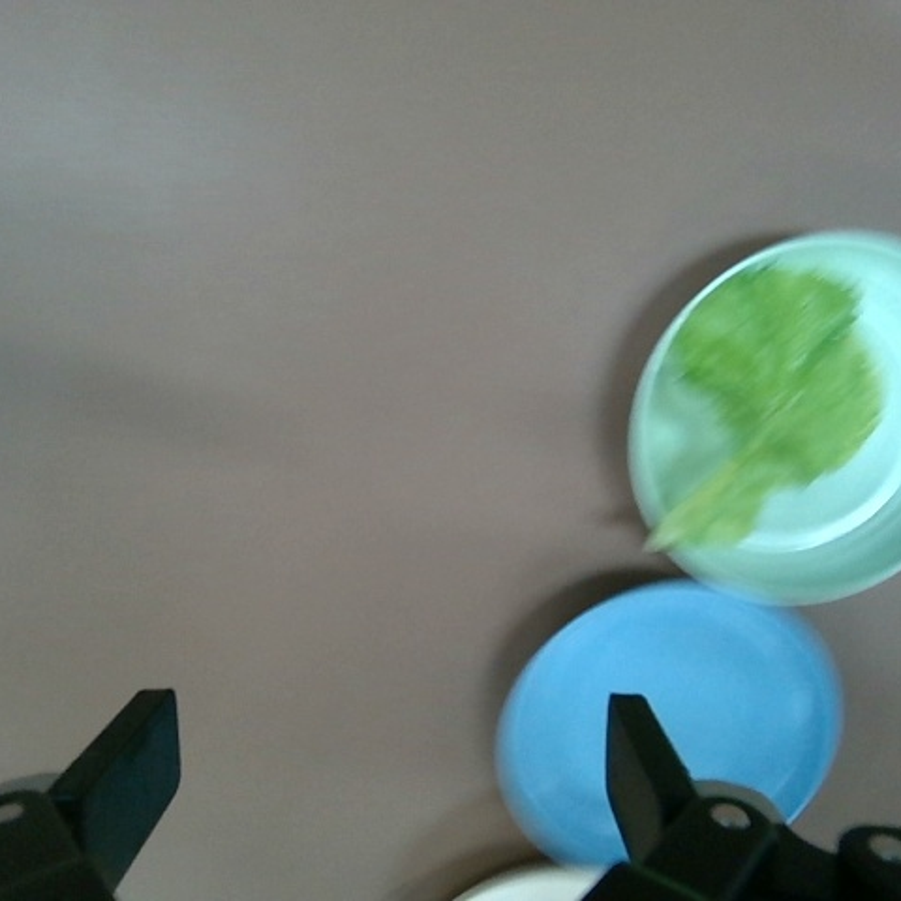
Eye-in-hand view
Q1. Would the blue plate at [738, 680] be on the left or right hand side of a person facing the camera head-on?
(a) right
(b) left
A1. b

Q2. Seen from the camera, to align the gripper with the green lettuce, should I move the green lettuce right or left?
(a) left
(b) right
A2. a

